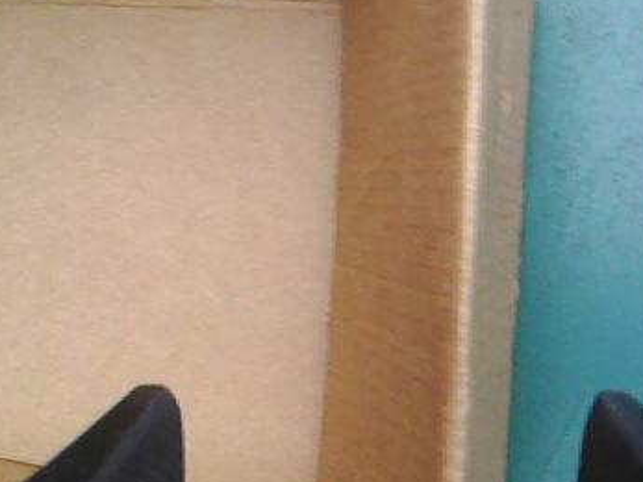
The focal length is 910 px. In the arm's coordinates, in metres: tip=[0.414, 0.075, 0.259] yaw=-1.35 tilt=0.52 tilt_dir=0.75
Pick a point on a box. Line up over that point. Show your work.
Box: at (152, 106)
Where the gripper would land: (480, 386)
Gap right in the picture: about -0.132 m
Gap up in the picture: about 0.085 m
Picture right, in the arm's axes = (cos(yaw), sin(yaw)) = (cos(-1.35), sin(-1.35)) = (0.219, -0.976)
Picture up, in the arm's axes = (-sin(yaw), cos(yaw)) = (0.976, 0.219)
Move = gap right * picture right + gap up * picture up = -0.132 * (0.219, -0.976) + 0.085 * (0.976, 0.219) = (0.054, 0.147) m
Goal = tip + move = (0.414, 0.075) + (0.054, 0.147) = (0.468, 0.222) m
Length of the move = sqrt(0.054^2 + 0.147^2) = 0.157 m
Already lined up (within 0.02 m)? 0.157 >= 0.02, so no
